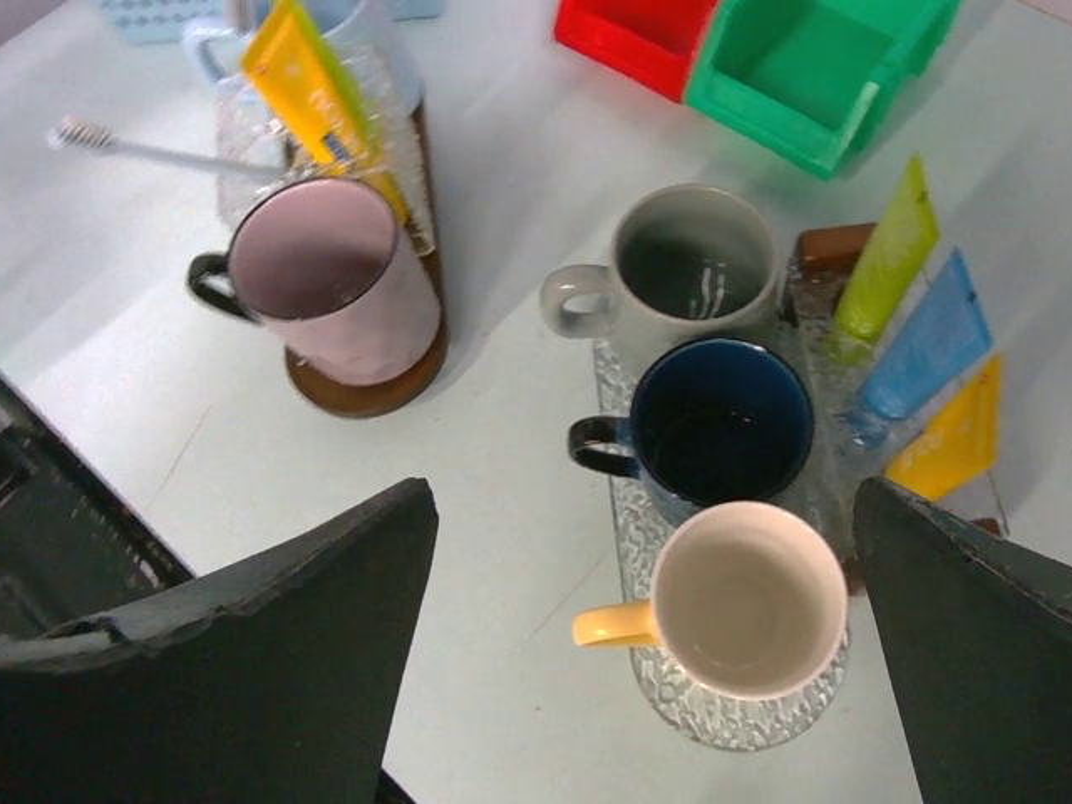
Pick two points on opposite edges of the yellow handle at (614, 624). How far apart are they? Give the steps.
Real size ≈ 3.6 cm
Opposite edges: (572, 627), (654, 622)
Apparent size = √((654 - 572)² + (627 - 622)²) = 82 px
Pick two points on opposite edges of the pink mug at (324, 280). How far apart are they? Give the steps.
Real size ≈ 9.1 cm
Opposite edges: (287, 344), (376, 193)
Apparent size = √((376 - 287)² + (344 - 193)²) = 175 px
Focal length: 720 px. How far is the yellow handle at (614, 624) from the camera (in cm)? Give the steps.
Distance from the camera = focal length × real size / apparent size = 720 × 3.6 / 82 = 31.6 cm
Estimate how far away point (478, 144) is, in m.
0.529
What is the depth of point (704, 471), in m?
0.407
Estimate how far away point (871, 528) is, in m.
0.138
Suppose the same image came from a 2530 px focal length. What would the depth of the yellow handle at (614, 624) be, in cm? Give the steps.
Distance from the camera = focal length × real size / apparent size = 2530 × 3.6 / 82 = 111.1 cm
